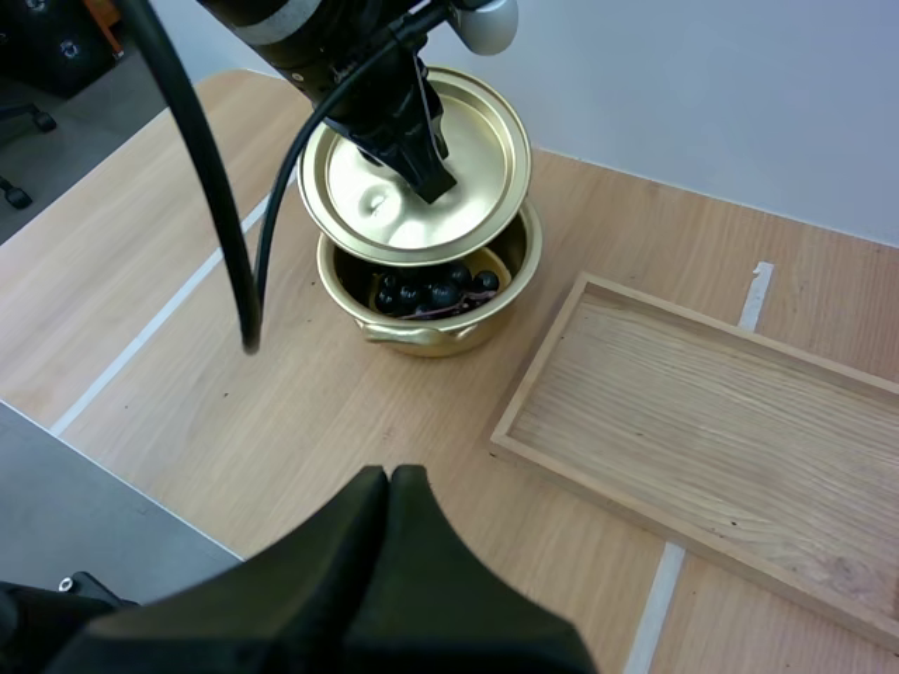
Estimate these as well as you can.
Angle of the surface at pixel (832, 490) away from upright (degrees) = 90
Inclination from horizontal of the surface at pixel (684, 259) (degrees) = 0
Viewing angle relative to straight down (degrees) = 33
